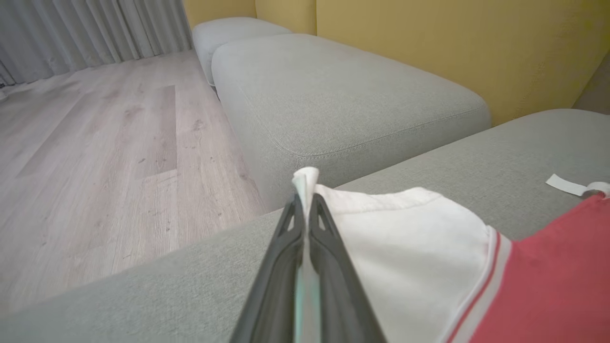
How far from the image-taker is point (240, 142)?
27.07 inches

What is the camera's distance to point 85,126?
1.316m

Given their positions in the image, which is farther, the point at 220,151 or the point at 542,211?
the point at 220,151

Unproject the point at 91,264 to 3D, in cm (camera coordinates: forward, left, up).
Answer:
(63.1, 60.1, -23.4)

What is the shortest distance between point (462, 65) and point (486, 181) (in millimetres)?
522

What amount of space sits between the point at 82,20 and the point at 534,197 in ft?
11.915

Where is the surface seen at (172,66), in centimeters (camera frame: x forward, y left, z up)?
(219.6, 127.2, 110.3)

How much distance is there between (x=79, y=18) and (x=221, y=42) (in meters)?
2.279

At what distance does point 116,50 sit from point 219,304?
3.456 m

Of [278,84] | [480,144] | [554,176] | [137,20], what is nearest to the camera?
[554,176]

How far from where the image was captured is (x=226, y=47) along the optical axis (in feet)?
3.471

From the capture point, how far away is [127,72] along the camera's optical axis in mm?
2173

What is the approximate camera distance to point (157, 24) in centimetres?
252.1

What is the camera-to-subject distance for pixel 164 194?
0.840m

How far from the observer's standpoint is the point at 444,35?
64.3 centimetres

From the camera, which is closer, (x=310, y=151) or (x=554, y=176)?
(x=554, y=176)

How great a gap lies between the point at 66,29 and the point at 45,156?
7.200ft

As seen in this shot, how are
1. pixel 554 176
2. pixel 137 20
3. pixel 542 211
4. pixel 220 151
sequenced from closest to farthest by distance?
pixel 542 211 → pixel 554 176 → pixel 220 151 → pixel 137 20

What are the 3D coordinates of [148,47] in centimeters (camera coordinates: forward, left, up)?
(259.1, 178.5, 153.9)

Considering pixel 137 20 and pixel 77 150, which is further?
pixel 137 20

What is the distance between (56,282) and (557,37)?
1.336 metres

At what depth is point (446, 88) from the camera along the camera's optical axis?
1.826ft

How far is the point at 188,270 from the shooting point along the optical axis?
0.716 feet
